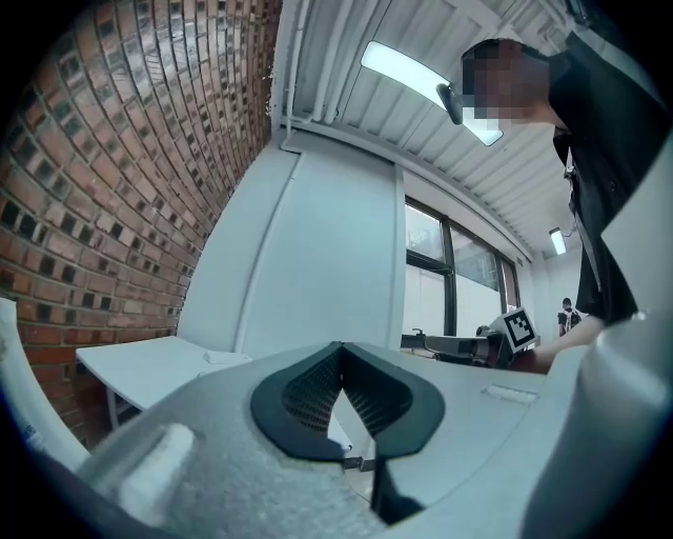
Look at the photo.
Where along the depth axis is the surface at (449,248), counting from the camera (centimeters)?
roughly 180 cm
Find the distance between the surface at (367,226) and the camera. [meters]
roughly 1.19 m
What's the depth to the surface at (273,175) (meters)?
roughly 1.11 m
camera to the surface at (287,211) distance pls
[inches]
roughly 41 in
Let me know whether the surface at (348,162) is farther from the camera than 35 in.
yes
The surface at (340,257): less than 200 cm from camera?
yes
